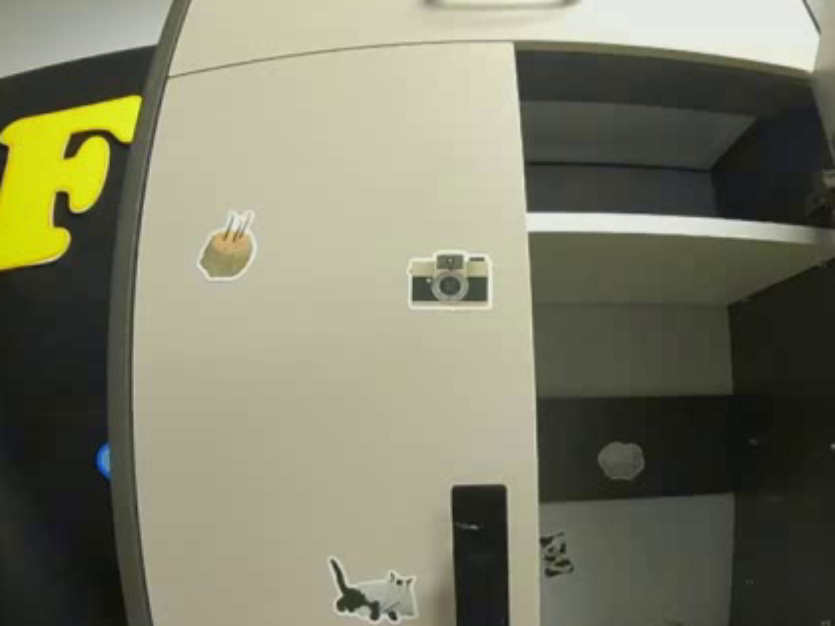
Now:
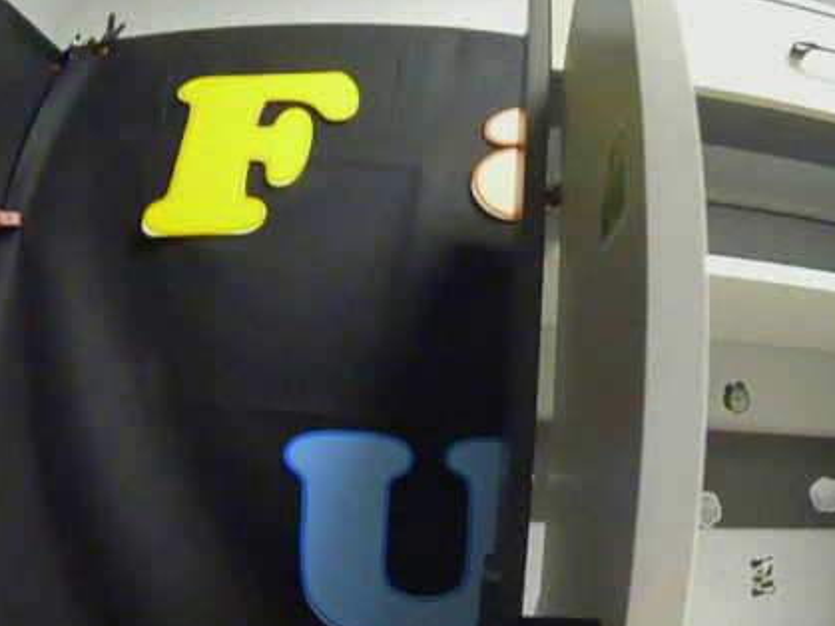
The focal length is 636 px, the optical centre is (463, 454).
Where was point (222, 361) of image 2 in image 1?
[40, 381]
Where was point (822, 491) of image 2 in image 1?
[613, 457]
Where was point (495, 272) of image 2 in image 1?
hidden
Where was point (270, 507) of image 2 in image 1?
[91, 512]
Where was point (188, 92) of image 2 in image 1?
[8, 135]
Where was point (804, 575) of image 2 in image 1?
[610, 551]
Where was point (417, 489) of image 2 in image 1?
hidden
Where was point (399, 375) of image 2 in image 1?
hidden
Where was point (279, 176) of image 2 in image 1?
[81, 203]
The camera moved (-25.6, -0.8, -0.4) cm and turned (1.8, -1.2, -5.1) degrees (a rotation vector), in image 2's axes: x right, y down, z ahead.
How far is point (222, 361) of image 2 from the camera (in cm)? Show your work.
Match in image 1: (40, 381)
Lens distortion: too large to triangulate
Estimated depth ≈ 76.5 cm
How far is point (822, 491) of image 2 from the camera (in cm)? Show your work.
Match in image 1: (613, 457)
Lens distortion: too large to triangulate
Estimated depth ≈ 68.6 cm
